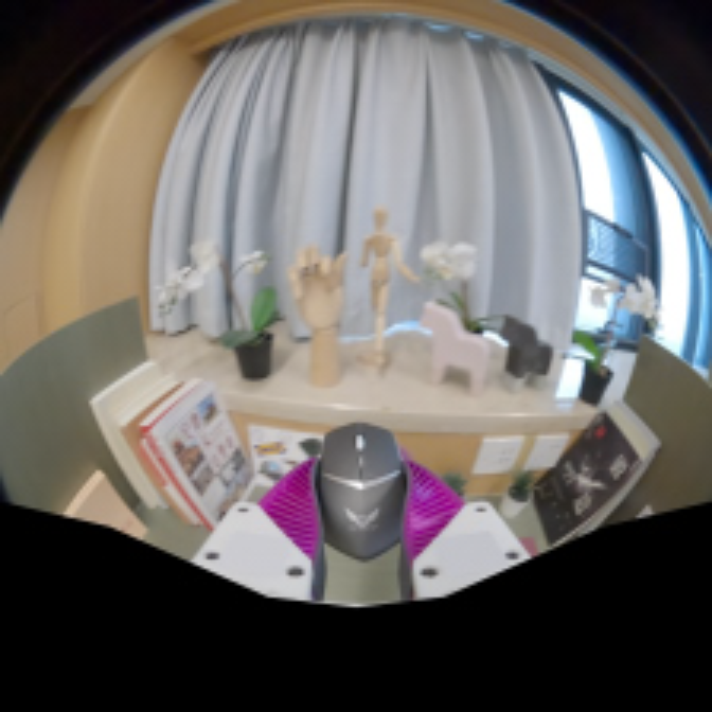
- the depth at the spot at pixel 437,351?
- Depth: 50.2 centimetres.
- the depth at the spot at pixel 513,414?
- Depth: 42.7 centimetres.
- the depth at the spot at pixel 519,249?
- Depth: 65.9 centimetres.
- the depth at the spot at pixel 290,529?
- Depth: 8.6 centimetres.
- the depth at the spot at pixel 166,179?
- Depth: 58.8 centimetres.
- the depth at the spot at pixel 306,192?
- Depth: 61.2 centimetres.
